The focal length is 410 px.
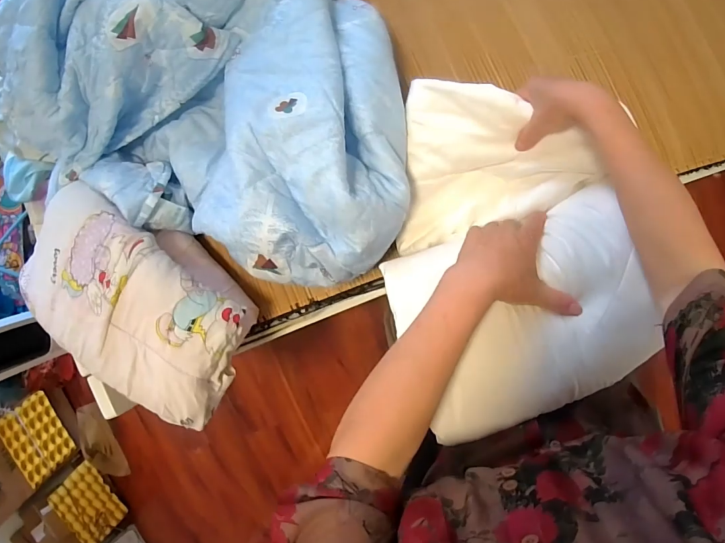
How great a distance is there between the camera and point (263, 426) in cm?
117.9

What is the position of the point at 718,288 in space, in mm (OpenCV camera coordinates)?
(281, 5, 239)

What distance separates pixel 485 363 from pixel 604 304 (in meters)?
0.140

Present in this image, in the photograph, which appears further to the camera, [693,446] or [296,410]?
[296,410]

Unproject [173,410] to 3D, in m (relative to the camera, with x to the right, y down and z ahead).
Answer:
(-0.278, 0.190, 0.527)

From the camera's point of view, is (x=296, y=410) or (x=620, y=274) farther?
(x=296, y=410)

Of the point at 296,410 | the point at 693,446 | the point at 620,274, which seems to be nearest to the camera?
the point at 693,446

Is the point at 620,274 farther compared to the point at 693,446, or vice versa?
the point at 620,274

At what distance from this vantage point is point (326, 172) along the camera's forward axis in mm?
445

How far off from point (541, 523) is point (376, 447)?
0.471 ft

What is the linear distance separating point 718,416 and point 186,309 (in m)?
0.583

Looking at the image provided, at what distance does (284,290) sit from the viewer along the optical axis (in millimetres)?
646

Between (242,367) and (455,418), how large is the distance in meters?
0.906

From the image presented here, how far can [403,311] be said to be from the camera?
1.461 feet

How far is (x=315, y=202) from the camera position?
1.489 feet

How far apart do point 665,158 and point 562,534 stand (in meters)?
0.545

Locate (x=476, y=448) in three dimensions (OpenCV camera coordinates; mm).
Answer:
(127, 200, 424)

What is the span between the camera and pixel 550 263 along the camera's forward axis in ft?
1.306

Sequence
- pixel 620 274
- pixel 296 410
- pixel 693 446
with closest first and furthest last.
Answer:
pixel 693 446, pixel 620 274, pixel 296 410

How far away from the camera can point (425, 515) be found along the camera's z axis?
0.270m

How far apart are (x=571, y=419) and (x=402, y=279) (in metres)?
0.260

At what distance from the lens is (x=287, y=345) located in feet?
3.614

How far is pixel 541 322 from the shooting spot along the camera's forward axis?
39.3 cm
